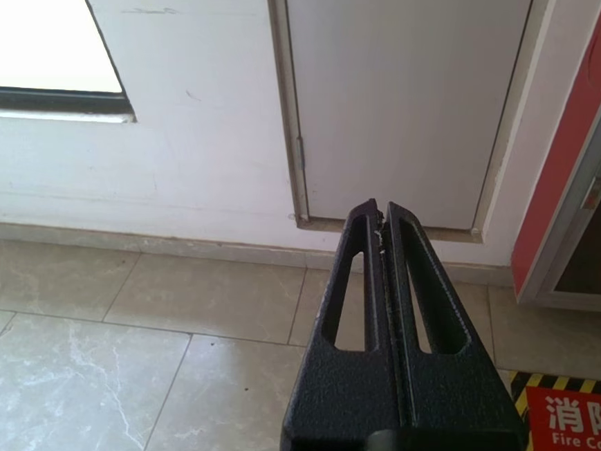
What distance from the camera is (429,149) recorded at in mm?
1157

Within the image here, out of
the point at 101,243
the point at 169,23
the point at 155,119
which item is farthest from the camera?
the point at 101,243

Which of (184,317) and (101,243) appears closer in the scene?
(184,317)

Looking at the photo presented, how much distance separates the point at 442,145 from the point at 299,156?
38.9 centimetres

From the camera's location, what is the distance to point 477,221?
1290mm

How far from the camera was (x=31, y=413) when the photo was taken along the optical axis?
127.9cm

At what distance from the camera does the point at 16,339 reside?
4.762 feet

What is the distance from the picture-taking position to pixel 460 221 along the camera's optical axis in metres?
1.31

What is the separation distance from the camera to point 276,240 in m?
1.48

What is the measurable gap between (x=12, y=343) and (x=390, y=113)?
4.311ft

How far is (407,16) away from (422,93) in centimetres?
18.1

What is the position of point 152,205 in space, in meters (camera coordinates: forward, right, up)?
(1.471, -0.462, 0.065)

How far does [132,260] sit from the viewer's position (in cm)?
162.6

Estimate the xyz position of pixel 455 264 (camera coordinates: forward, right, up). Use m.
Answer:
(1.396, 0.494, -0.123)

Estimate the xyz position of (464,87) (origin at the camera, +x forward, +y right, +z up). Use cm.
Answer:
(101.8, 38.0, 32.0)

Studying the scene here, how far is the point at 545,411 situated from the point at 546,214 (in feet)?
1.75

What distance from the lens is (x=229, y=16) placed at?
0.99 meters

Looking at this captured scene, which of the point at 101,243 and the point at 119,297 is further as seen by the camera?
the point at 101,243

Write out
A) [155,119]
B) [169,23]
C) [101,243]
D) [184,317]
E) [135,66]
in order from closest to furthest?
[169,23] → [135,66] → [155,119] → [184,317] → [101,243]

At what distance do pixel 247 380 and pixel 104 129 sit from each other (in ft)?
2.62

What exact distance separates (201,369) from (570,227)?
1.04 m

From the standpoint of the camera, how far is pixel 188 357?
134.4 cm

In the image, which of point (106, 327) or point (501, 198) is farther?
point (106, 327)
